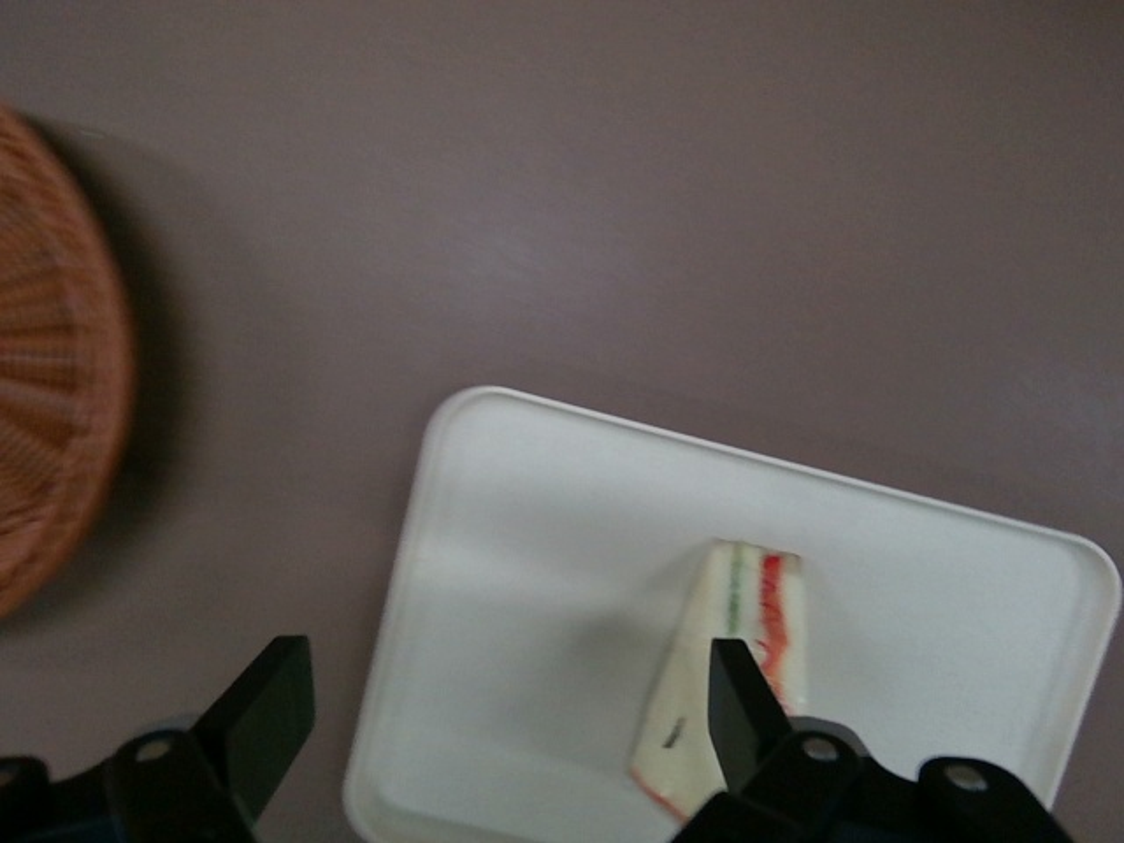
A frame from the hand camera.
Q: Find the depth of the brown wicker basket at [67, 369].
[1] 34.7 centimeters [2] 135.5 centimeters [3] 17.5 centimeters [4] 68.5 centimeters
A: 1
